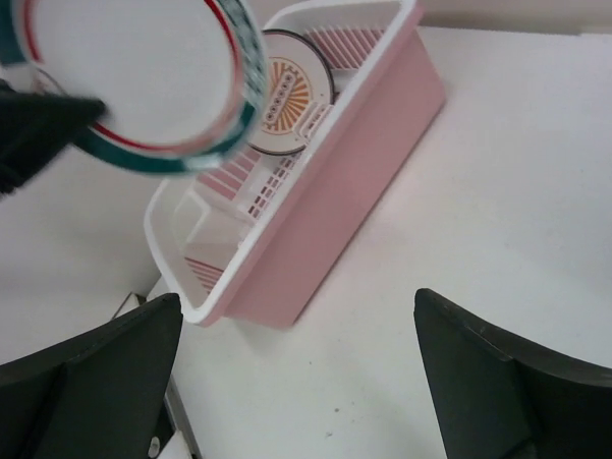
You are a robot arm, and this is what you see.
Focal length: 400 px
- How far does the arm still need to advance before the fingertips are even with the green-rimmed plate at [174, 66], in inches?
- 7.8 in ahead.
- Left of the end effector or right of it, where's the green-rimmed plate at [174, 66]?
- Confirmed: left.
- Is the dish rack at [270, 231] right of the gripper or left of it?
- Left.
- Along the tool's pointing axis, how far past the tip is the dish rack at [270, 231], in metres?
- It's 0.200 m.
